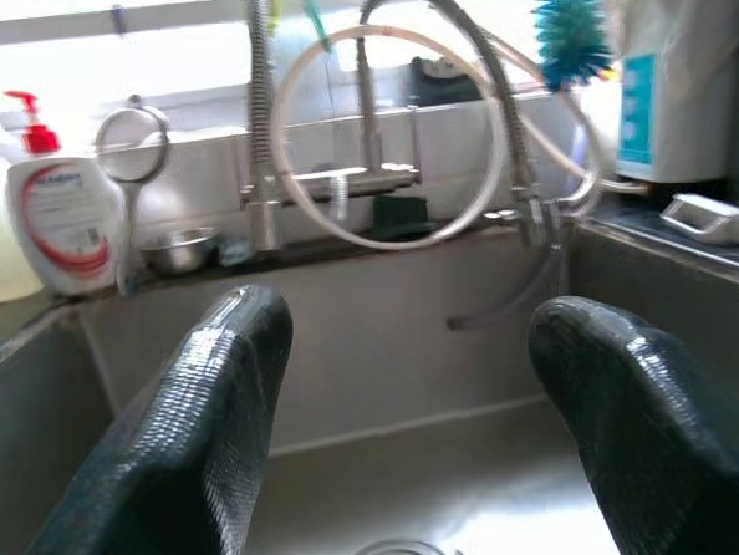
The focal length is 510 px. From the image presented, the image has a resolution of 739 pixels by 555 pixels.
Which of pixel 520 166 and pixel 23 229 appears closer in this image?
pixel 520 166

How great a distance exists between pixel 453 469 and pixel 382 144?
347 millimetres

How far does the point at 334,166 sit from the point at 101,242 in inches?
9.50

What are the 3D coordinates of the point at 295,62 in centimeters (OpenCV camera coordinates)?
(-7.0, -20.4, 47.9)

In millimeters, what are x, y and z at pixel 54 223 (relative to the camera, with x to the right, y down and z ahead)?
(-294, -51, 475)

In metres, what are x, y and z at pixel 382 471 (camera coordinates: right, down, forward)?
(0.014, 0.207, 0.536)

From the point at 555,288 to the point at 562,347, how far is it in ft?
1.630

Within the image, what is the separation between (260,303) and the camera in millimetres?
91

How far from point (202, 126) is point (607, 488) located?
595mm

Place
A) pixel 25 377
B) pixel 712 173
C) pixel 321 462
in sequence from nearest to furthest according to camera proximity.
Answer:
pixel 25 377 → pixel 712 173 → pixel 321 462

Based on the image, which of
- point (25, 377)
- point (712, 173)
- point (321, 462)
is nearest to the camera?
point (25, 377)

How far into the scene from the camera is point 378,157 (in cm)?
51.2

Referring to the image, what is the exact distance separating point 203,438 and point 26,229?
1.690ft

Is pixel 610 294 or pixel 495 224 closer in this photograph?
pixel 610 294

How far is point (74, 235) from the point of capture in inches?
18.94

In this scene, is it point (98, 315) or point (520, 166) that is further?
point (98, 315)

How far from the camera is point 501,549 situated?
0.428m

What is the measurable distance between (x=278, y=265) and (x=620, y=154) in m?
0.385

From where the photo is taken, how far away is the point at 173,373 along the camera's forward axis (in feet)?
0.213

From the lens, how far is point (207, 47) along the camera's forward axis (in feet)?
1.801

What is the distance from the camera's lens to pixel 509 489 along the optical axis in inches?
19.26

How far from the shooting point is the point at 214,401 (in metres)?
0.062

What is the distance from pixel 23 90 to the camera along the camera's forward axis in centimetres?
47.7
